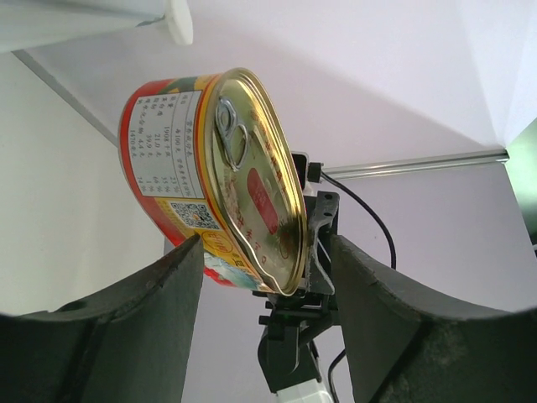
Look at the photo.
How far forward is the tin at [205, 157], measured from the fingertips along where the gripper points in cm?
1.1
Which side of the fingers is the tin on, and how far over in cm?
2.2 to the left
